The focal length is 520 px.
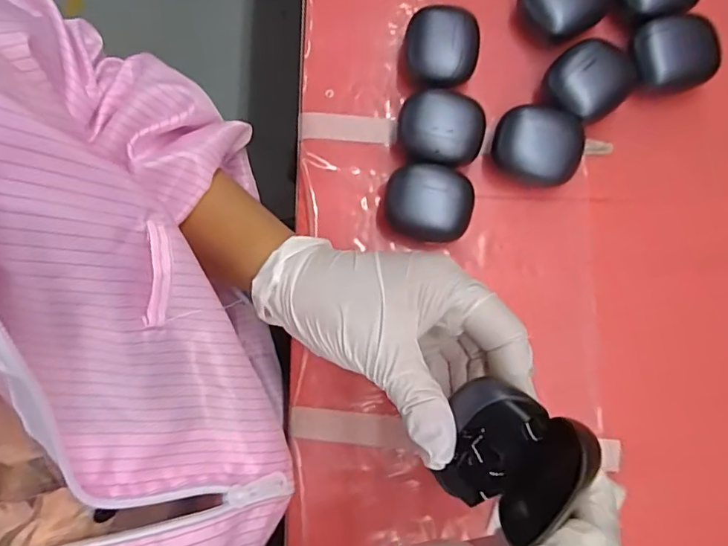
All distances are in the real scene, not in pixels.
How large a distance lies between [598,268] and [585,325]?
0.04 metres

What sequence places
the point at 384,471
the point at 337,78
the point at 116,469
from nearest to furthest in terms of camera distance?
the point at 116,469 < the point at 384,471 < the point at 337,78

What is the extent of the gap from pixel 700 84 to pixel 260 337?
35.3cm

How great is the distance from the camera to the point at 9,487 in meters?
0.18

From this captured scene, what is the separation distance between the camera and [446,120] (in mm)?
348

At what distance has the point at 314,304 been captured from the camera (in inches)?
9.24

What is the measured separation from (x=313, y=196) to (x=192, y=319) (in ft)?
0.52

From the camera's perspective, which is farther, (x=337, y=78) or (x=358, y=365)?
(x=337, y=78)

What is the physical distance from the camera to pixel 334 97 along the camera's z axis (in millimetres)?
378

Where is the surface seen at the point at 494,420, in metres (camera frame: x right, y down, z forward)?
(0.053, 0.060, 0.218)

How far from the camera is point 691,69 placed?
1.232 feet

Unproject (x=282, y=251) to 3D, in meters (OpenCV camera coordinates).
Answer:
(-0.040, -0.011, 0.248)

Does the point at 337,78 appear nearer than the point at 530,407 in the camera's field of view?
No

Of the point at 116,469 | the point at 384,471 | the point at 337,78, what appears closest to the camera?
the point at 116,469

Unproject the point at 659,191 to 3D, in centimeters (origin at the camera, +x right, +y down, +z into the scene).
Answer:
(20.2, -5.6, 37.7)

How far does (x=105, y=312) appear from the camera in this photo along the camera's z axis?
0.634 feet

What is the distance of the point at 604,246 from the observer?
0.37 meters

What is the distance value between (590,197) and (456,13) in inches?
6.20

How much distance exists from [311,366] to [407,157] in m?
0.16

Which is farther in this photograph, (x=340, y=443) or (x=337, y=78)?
(x=337, y=78)

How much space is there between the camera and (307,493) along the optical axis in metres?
0.33

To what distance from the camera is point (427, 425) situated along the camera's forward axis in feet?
0.71

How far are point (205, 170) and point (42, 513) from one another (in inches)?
6.81
